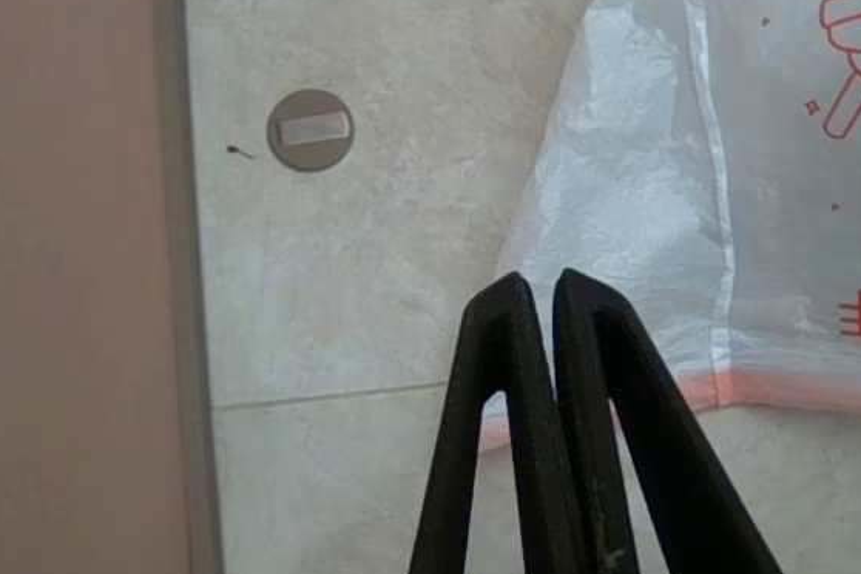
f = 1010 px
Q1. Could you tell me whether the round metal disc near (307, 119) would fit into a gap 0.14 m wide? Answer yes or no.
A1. yes

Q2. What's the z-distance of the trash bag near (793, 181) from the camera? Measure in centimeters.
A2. roughly 57.5 cm

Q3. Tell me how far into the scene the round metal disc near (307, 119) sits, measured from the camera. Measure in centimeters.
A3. roughly 69.9 cm

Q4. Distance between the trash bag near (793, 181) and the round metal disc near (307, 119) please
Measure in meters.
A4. roughly 0.326 m

